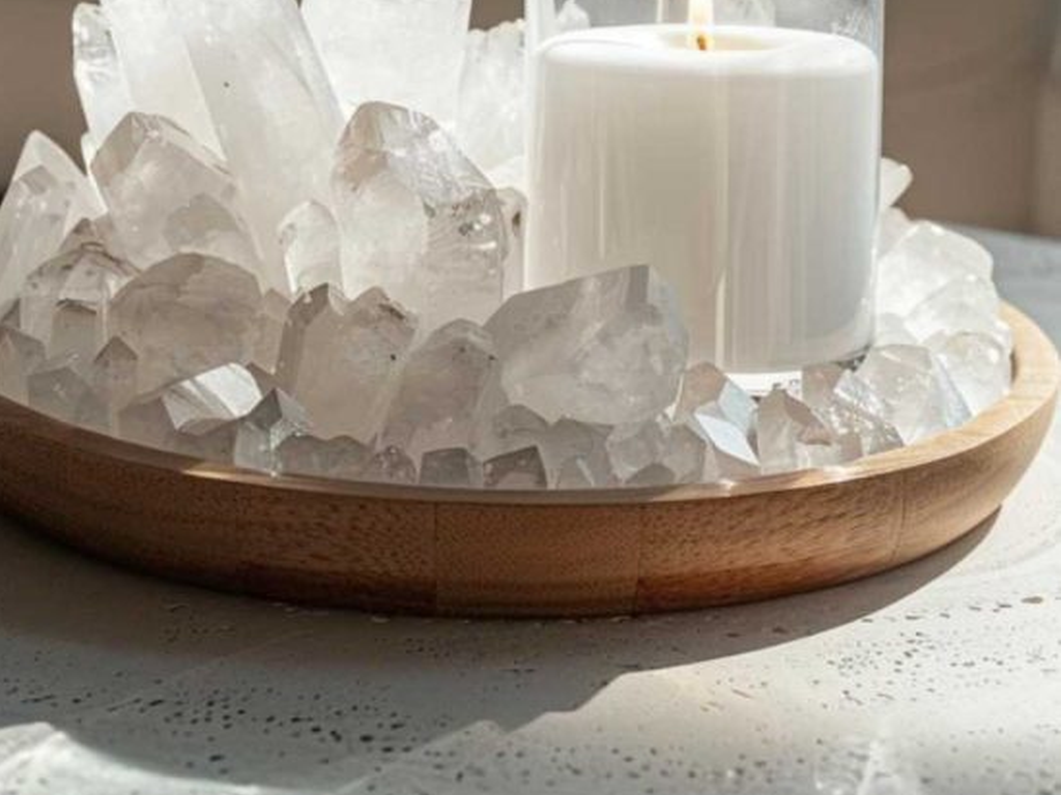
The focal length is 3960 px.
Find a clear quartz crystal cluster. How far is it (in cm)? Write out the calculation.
Pixel: (379, 231)
Opposite edges: (31, 136), (957, 422)
Size in the image = sqrt((957 - 31)**2 + (422 - 136)**2) = 969 px
True size ~ 22.6 cm
Distance from the camera = focal length * true size / size in the image = 3960 * 22.6 / 969 = 92.4 cm
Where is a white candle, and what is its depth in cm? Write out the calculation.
Pixel: (714, 182)
Opposite edges: (536, 55), (868, 285)
Size in the image = sqrt((868 - 536)**2 + (285 - 55)**2) = 404 px
True size ~ 9.5 cm
Distance from the camera = focal length * true size / size in the image = 3960 * 9.5 / 404 = 93.1 cm
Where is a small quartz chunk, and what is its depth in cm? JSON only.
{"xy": [258, 80], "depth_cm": 94.9}
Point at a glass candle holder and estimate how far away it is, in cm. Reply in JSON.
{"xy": [712, 84], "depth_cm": 92.3}
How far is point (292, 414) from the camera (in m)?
0.879
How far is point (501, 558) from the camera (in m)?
0.845
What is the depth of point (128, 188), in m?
0.935
